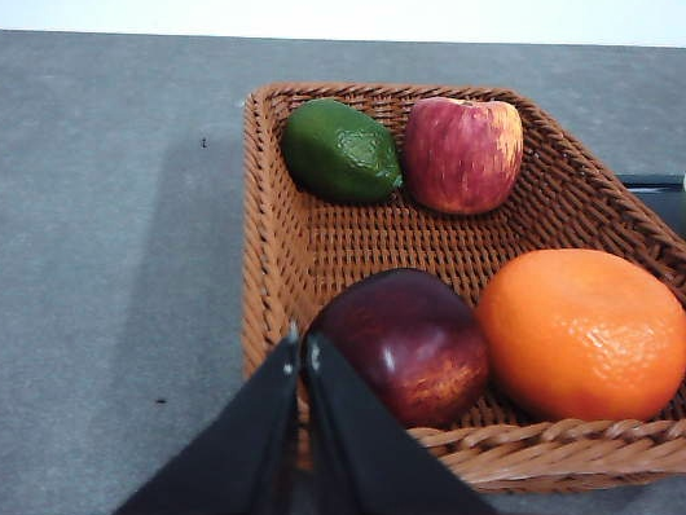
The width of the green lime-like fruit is 8.2 cm.
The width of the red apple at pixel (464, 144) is 6.8 cm.
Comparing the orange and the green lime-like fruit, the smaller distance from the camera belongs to the orange.
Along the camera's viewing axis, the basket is 33.7 cm out.
